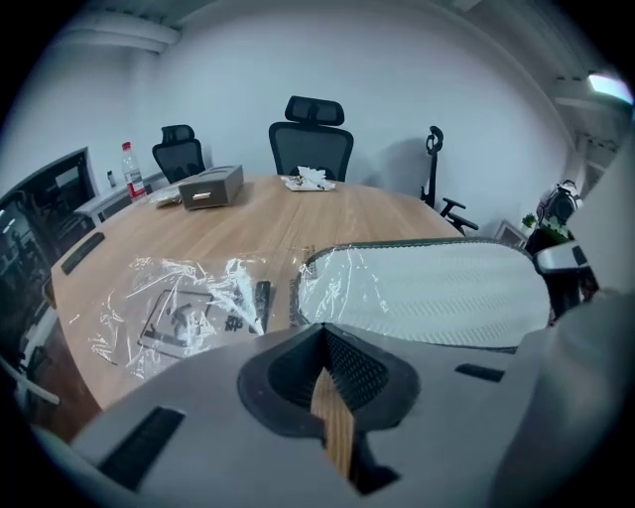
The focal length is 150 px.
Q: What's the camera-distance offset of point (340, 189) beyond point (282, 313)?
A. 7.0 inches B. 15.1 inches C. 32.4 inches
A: B. 15.1 inches
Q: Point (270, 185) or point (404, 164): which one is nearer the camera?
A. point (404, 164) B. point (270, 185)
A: B. point (270, 185)
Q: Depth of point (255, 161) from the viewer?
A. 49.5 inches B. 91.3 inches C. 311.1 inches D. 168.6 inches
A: A. 49.5 inches
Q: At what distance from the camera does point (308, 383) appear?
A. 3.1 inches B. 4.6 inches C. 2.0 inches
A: A. 3.1 inches
